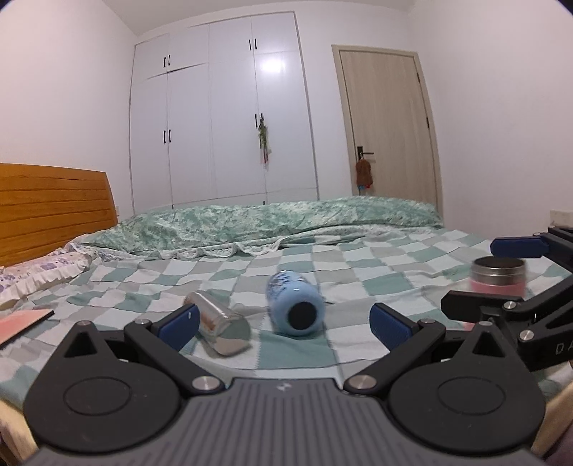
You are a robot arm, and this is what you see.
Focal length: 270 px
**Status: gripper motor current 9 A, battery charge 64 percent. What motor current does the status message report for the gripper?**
9 A.

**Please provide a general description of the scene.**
The photo shows a bedroom with a bed covered in checkered fabric, on which several rounded objects rest. Tall white cupboards and a closed-looking door stand against the pale walls behind it. Dark gripper parts are visible in the foreground.

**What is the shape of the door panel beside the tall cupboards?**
A tall rectangle.

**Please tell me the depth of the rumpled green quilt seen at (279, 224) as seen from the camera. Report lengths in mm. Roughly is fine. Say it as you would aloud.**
One thousand one hundred five millimetres.

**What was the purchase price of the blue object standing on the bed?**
The price of that object cannot be determined from the photo.

